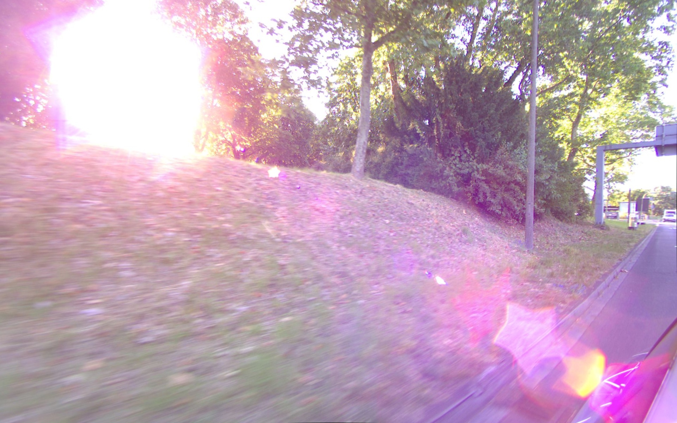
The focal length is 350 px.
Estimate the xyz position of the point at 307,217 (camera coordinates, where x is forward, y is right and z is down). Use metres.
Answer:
(7.36, -0.55, 0.21)

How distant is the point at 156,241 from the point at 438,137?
13.2 metres

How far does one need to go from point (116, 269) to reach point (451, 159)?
13852mm

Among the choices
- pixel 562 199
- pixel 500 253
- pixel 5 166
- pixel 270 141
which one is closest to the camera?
pixel 5 166

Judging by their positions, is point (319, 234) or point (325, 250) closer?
point (325, 250)

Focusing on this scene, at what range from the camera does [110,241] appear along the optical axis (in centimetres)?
456

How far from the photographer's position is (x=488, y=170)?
1358 cm

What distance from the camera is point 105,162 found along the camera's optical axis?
259 inches

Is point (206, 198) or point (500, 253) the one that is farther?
point (500, 253)

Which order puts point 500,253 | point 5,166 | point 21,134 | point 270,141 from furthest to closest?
point 270,141 > point 500,253 > point 21,134 > point 5,166

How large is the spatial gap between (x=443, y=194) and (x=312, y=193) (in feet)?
24.8

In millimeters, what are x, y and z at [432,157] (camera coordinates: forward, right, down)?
(15044, 4213, -2075)

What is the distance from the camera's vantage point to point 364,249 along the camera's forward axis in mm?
6875

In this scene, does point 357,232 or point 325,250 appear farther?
point 357,232

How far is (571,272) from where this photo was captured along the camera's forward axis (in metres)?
7.24

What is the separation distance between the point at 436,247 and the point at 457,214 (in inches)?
163

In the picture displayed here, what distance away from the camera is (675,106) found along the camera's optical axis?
3335cm

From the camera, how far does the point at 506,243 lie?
34.5 feet

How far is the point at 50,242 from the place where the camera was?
4.18m

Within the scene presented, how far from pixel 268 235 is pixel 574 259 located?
7.89 meters

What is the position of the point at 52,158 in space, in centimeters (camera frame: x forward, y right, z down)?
(608, -489, -82)

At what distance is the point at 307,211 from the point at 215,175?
85.6 inches

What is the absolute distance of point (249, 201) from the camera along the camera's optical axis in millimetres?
7174
